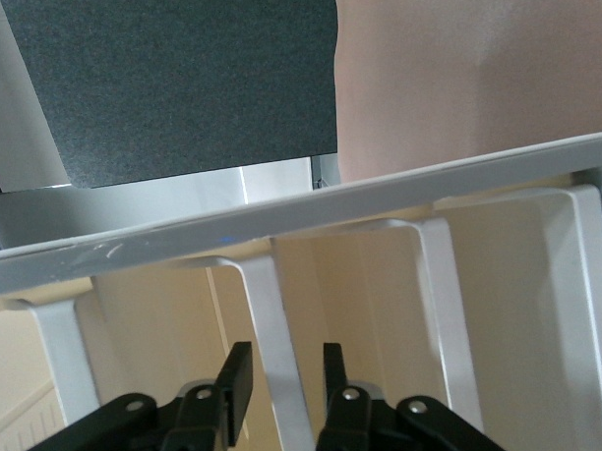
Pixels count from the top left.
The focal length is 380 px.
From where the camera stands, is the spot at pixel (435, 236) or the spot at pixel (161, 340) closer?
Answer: Pretty sure it's the spot at pixel (435, 236).
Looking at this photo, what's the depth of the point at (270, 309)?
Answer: Approximately 13.2 cm.
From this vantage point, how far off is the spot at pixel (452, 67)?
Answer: That's 27.1 cm.
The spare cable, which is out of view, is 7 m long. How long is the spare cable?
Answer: 7 m
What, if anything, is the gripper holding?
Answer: The gripper is open and holding nothing.
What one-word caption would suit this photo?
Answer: Bins
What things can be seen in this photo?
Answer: A black two-fingered gripper, a row of pale open bins or compartments behind a light grey bar, a dark grey panel and a pinkish-beige surface.
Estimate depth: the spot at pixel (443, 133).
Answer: It's about 29.8 cm away.
